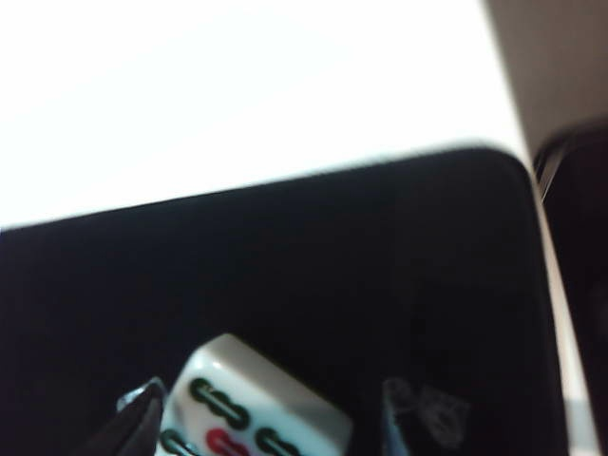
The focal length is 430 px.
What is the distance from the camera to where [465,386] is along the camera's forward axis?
11.4cm

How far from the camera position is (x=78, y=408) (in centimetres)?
13.9

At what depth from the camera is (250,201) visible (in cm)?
12.9

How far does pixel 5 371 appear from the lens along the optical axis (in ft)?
0.478

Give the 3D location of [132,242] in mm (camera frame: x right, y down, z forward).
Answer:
(-57, 4, 137)

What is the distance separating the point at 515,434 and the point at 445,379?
0.071 feet

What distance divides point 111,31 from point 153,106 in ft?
0.098

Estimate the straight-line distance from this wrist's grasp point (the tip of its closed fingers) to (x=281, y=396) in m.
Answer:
0.013

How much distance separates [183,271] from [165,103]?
5.4 centimetres

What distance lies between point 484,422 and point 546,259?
0.045 m

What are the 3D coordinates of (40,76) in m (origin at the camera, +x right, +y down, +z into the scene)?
(-0.093, -0.052, 0.148)

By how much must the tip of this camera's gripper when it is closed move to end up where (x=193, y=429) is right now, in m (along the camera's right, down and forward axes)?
(-0.020, 0.012, 0.013)

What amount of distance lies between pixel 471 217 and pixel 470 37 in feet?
0.160

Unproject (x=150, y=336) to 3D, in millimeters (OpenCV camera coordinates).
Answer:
(-50, 33, 134)

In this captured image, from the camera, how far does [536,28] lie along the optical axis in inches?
4.50

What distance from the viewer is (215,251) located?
0.428 feet

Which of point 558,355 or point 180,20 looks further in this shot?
point 180,20

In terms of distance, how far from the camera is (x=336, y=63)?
0.411 ft

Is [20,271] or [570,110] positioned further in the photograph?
[20,271]

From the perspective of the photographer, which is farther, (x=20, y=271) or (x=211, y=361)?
(x=20, y=271)

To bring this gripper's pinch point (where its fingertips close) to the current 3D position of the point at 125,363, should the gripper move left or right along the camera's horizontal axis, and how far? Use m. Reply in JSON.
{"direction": "left", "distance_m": 0.049}

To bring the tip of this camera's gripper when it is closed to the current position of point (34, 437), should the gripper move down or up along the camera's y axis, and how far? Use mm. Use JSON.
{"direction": "down", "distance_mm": 31}

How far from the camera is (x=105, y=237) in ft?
0.456

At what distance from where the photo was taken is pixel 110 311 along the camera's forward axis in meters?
0.137

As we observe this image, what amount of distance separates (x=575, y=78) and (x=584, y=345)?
6.9cm
